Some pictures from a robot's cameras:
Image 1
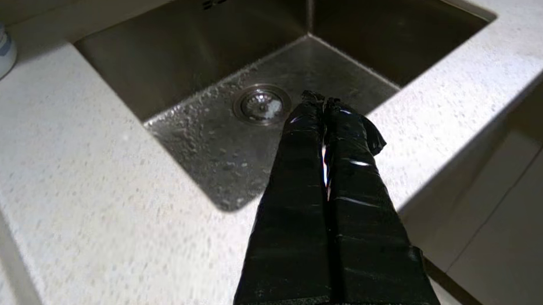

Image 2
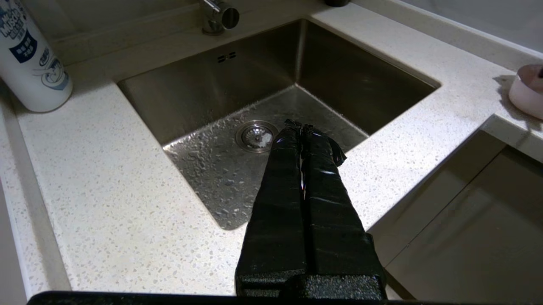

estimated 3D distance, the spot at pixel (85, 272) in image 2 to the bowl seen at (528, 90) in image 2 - 696 mm.
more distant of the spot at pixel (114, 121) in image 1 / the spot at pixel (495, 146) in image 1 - The spot at pixel (495, 146) in image 1.
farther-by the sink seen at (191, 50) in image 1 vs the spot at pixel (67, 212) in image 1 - 344 mm.
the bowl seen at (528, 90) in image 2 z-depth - 464 mm.
